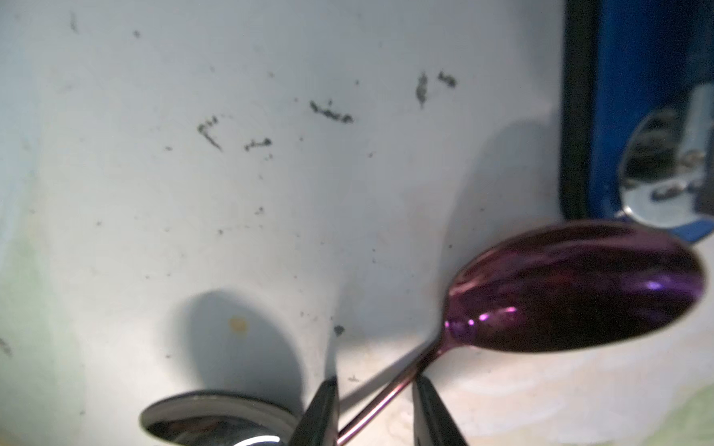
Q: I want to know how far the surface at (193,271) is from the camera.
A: around 3.2 in
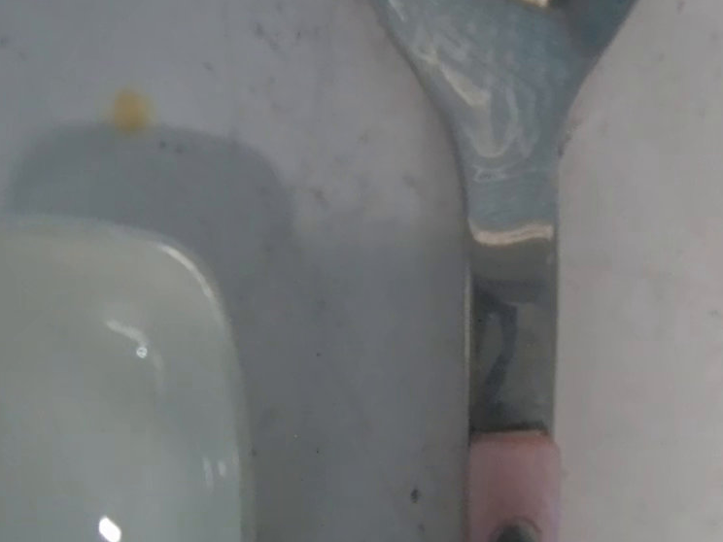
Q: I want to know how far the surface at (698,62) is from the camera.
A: around 3.2 in
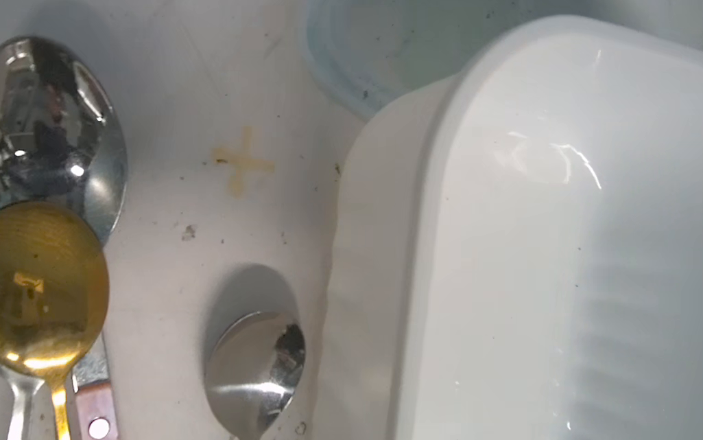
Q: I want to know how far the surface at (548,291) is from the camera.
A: around 9.3 in
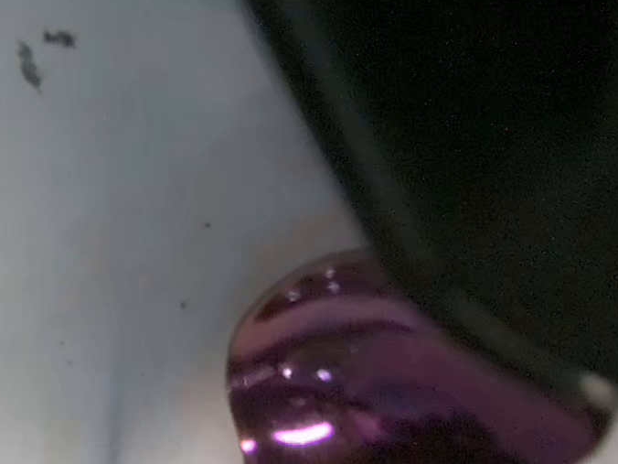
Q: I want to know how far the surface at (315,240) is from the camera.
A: around 3.4 in
